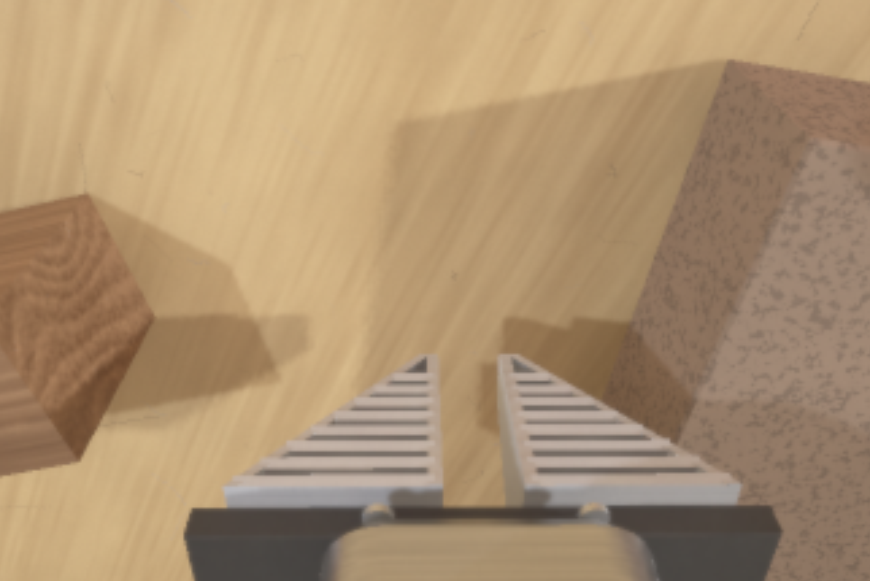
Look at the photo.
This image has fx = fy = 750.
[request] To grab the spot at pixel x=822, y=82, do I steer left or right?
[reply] right
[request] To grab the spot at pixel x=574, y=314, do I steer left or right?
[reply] right
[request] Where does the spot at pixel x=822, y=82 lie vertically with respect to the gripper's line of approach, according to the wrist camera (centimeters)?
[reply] 6.0 up
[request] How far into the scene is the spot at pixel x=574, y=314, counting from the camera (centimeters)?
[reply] 19.7
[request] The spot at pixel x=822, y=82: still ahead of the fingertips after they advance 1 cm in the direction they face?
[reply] yes
